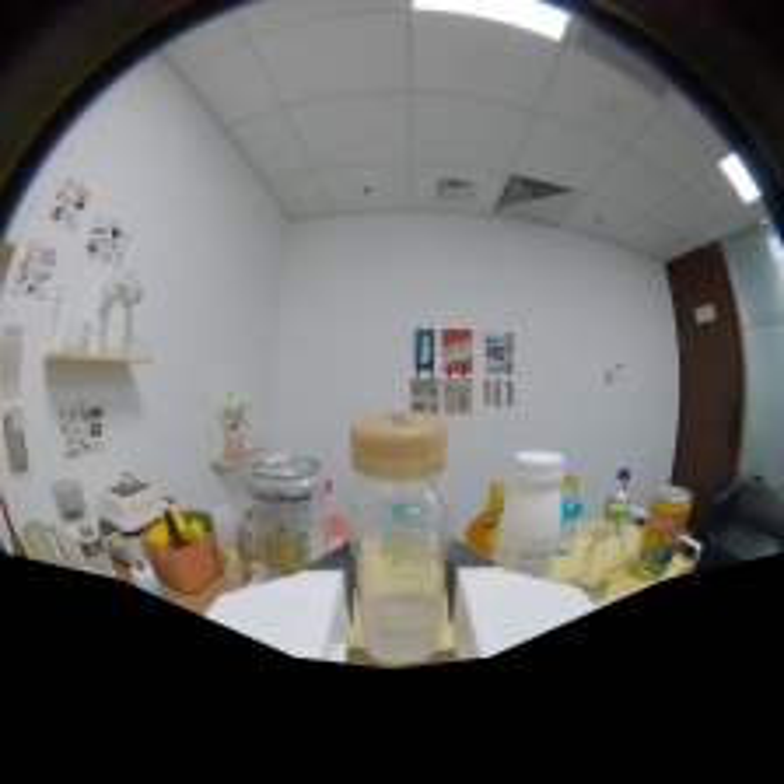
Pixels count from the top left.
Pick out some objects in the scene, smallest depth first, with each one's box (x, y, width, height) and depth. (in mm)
- silver can: [245, 455, 84, 123], 183 mm
- clear glass bottle: [581, 500, 45, 102], 188 mm
- white plastic bottle: [497, 452, 67, 126], 190 mm
- clear glass bottle: [556, 476, 28, 80], 287 mm
- clear glass bottle: [612, 469, 22, 49], 291 mm
- clear glass bottle: [466, 483, 38, 77], 298 mm
- orange basket: [144, 532, 76, 63], 521 mm
- clear glass bottle: [238, 511, 24, 70], 621 mm

